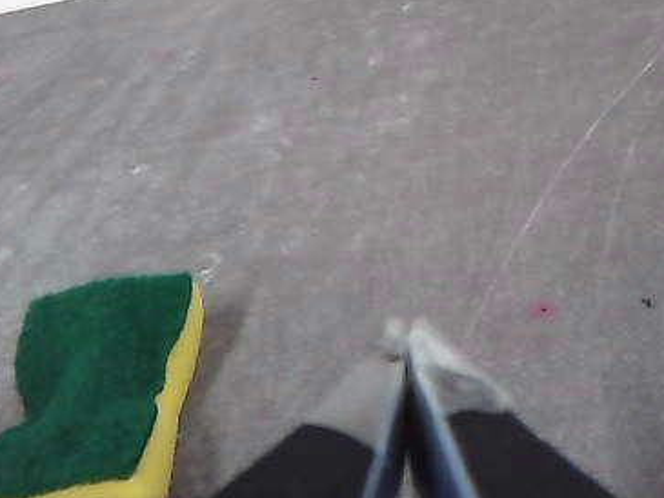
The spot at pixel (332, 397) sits 10 cm from the camera.
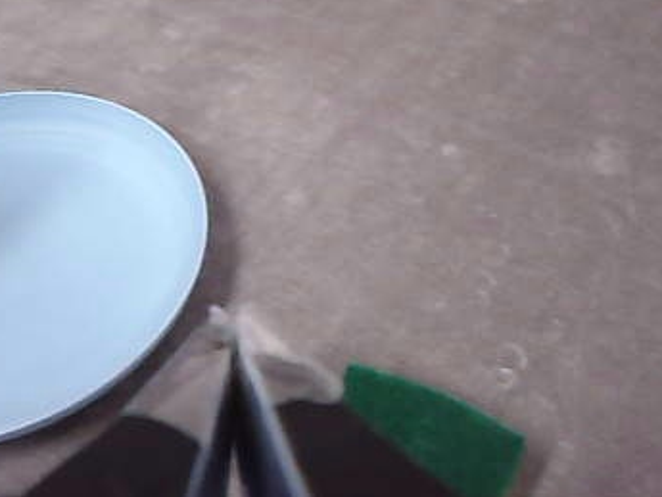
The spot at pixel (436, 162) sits 44 cm from the camera.
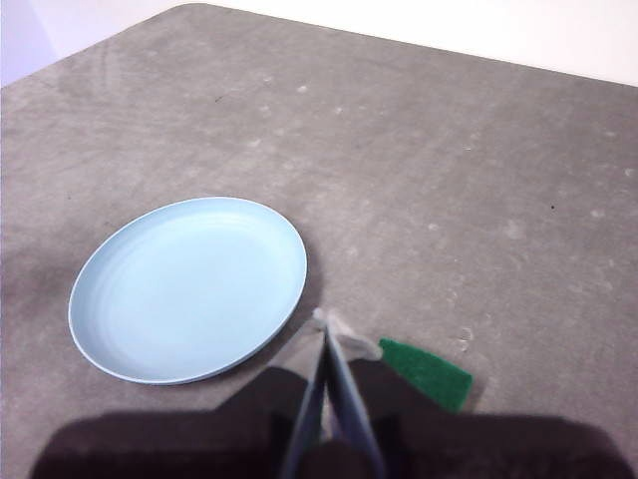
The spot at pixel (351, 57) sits 70 cm from the camera.
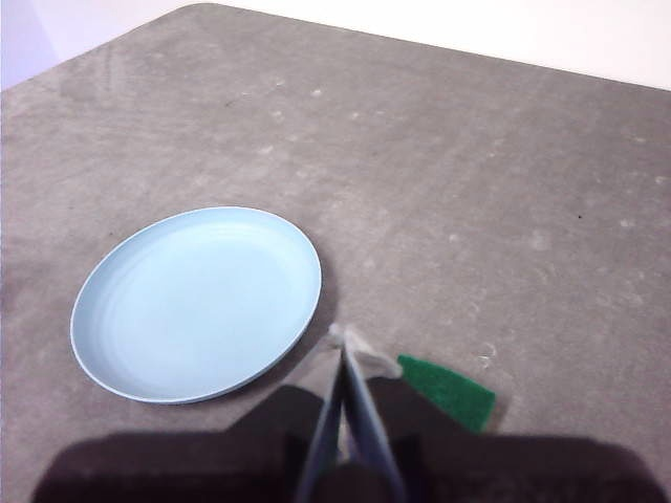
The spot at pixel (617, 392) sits 33 cm from the camera.
